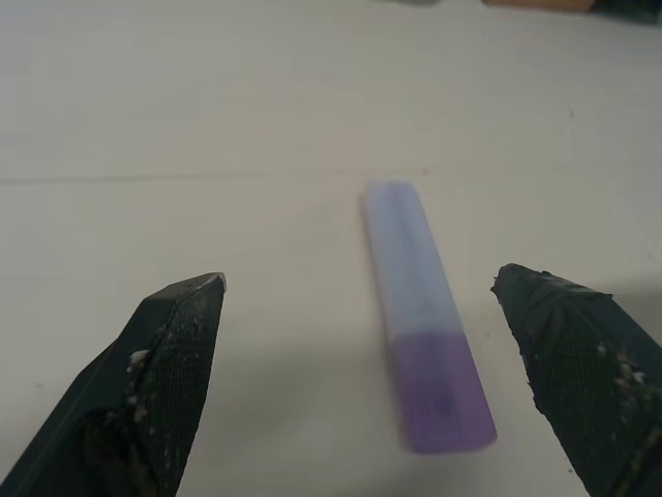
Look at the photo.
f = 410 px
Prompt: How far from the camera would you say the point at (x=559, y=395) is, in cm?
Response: The camera is 7.6 cm from the point at (x=559, y=395).

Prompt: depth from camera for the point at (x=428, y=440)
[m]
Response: 0.129 m.

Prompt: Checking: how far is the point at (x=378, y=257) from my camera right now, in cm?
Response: It's about 17.8 cm away.

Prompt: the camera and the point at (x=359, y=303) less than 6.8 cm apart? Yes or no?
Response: No

